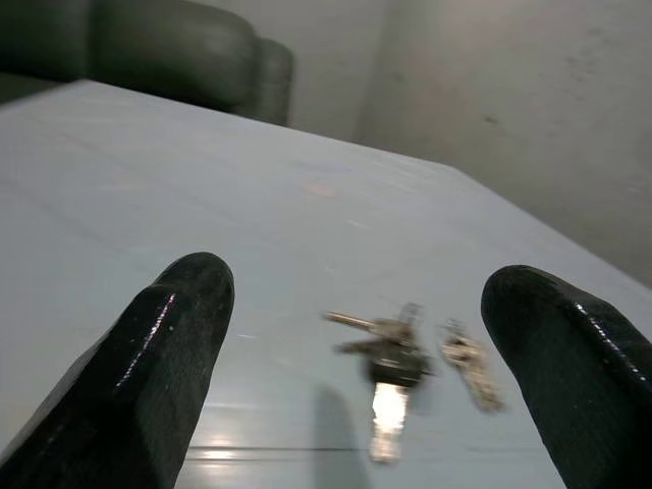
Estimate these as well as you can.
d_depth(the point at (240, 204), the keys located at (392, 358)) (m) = 0.173
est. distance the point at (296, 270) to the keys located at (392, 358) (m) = 0.110
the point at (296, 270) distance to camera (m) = 0.318
